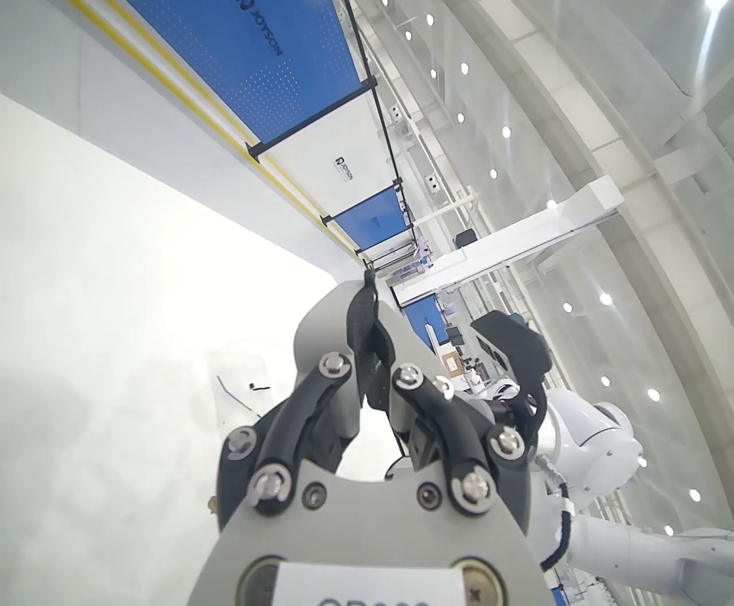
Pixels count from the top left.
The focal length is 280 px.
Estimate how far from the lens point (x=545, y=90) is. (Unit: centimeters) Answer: 323.2 centimeters.
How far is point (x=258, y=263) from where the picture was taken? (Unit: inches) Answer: 18.2 inches.
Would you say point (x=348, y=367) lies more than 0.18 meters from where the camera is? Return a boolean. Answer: False
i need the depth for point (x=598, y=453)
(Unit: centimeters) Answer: 24.6 centimeters.
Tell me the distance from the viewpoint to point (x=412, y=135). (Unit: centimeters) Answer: 532.6 centimeters.
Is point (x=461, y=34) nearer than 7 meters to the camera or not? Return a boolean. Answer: True
